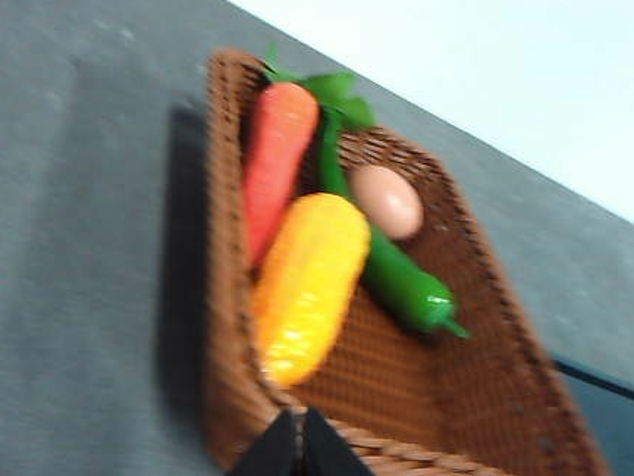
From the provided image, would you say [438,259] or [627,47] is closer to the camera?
[438,259]

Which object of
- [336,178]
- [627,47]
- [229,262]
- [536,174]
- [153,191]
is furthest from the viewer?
[536,174]

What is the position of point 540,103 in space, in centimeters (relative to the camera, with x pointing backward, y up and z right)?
(-86.8, 17.1, 28.5)

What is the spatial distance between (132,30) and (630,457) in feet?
1.579

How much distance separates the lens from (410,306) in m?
0.378

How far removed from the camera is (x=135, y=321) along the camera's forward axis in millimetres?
296

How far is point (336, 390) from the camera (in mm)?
322

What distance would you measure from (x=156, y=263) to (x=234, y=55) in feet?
0.514

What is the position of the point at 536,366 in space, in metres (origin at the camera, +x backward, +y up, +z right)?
(-0.352, -0.068, 0.115)

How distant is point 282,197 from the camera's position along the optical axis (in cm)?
36.7

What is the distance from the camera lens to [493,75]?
83.2cm

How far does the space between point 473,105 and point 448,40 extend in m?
0.098

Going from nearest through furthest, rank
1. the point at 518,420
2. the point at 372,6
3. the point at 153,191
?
the point at 518,420, the point at 153,191, the point at 372,6

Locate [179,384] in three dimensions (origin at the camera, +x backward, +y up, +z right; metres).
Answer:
(-0.283, -0.063, -0.059)

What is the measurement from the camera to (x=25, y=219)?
304 millimetres

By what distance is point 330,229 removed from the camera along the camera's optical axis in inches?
12.91

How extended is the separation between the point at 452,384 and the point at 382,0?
51.4 centimetres

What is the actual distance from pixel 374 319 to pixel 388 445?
16.1cm

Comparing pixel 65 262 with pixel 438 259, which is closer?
pixel 65 262

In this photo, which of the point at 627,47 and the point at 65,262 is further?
the point at 627,47

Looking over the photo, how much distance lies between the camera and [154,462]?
24.8 cm

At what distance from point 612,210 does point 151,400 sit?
0.898 meters

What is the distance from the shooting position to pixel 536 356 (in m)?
0.356
